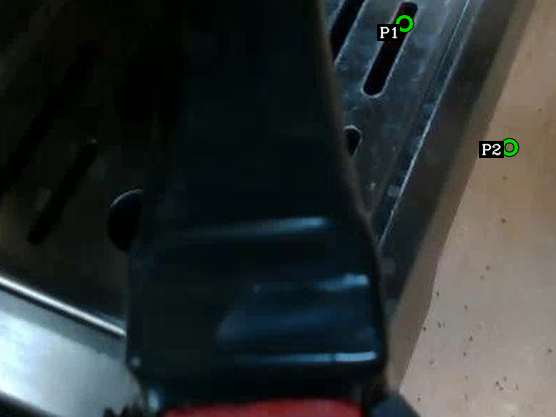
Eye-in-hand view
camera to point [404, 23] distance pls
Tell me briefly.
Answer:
0.26m.
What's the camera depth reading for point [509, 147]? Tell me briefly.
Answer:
It's 0.31m away.
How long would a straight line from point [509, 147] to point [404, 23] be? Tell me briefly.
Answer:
approx 0.07m
